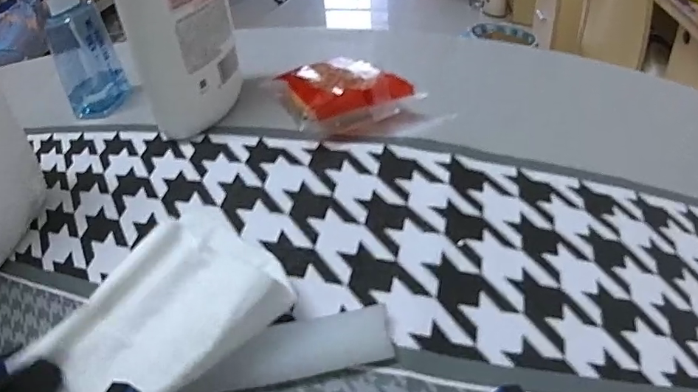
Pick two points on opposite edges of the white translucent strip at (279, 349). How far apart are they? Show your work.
Real span ≈ 2.1 cm
Opposite edges: (274, 325), (287, 382)
Apparent span = √((287 − 274)² + (382 − 325)²) = 58 px
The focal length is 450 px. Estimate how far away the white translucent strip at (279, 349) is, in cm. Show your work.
Distance = focal length × real span ÷ apparent span = 450 × 2.1 ÷ 58 = 16.3 cm
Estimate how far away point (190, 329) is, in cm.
14.8
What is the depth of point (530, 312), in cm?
16.3
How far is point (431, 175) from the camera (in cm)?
21.7
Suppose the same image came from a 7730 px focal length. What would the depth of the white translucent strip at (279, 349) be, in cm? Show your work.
Distance = focal length × real span ÷ apparent span = 7730 × 2.1 ÷ 58 = 279.9 cm
